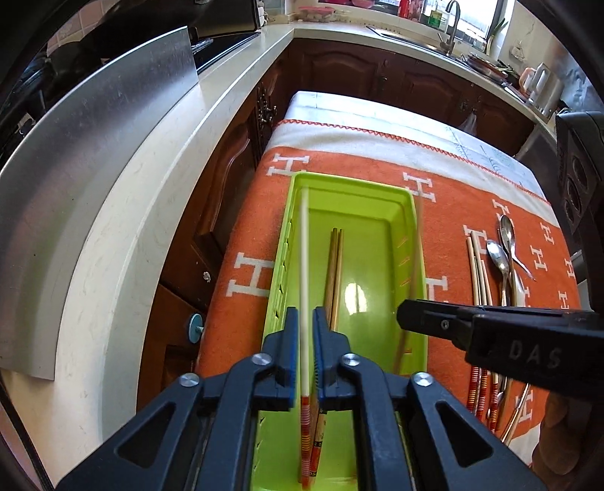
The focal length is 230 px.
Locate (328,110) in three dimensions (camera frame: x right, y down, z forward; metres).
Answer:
(0.049, -0.258, 0.351)

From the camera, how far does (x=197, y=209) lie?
0.759ft

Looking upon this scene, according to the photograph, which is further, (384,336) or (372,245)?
(372,245)

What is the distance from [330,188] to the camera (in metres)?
0.215

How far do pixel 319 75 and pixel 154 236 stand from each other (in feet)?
2.680

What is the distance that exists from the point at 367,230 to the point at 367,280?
5.5cm

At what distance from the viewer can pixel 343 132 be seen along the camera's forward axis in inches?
12.27

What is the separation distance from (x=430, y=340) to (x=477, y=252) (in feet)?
0.443

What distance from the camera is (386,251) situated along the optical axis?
223mm

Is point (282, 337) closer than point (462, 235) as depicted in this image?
Yes

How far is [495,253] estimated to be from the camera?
0.222 metres

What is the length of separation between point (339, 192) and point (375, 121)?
0.235 meters

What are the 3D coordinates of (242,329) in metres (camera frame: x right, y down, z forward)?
(-0.049, 0.061, 0.186)

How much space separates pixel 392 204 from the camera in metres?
0.218

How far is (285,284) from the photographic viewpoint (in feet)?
0.633

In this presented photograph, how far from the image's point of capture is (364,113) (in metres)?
0.356

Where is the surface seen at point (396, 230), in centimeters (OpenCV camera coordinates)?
(9.6, -2.6, 21.9)

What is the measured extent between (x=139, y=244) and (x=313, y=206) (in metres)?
0.169

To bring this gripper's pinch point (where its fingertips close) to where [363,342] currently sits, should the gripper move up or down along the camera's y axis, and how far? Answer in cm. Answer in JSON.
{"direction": "down", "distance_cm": 3.8}

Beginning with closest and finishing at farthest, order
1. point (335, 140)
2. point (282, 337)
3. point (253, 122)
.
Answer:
point (282, 337), point (335, 140), point (253, 122)

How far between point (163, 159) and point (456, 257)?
1.012 ft

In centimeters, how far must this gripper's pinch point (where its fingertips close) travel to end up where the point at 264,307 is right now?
7.3

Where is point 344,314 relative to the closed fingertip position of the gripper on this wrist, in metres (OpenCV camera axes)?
(0.038, 0.015, 0.065)

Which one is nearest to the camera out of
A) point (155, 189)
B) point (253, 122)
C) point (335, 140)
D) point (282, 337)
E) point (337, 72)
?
point (282, 337)

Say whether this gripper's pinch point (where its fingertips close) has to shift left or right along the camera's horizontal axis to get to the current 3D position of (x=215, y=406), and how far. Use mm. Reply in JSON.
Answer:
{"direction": "left", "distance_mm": 28}

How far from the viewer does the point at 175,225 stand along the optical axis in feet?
0.516

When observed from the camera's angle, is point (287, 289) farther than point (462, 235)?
No
